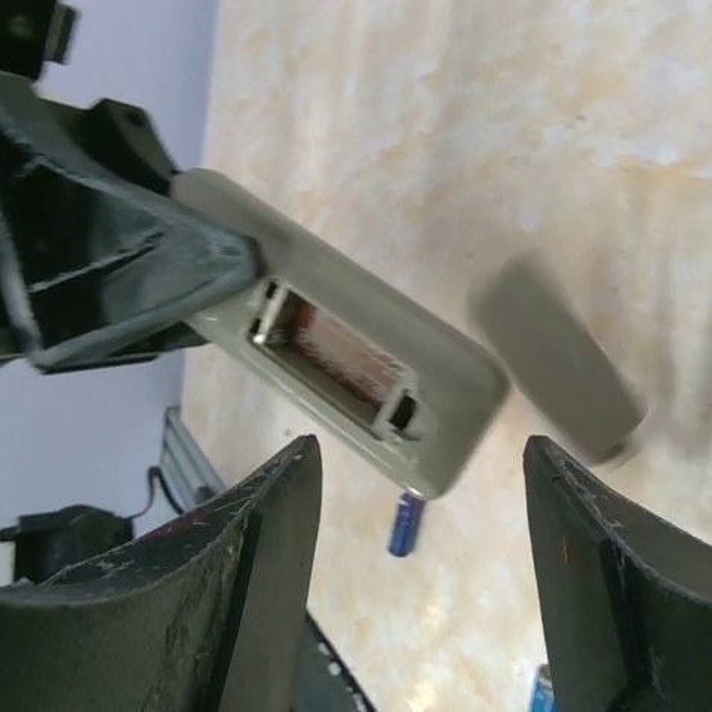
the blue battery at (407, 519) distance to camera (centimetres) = 28.3
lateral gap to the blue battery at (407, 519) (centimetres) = left by 1.1
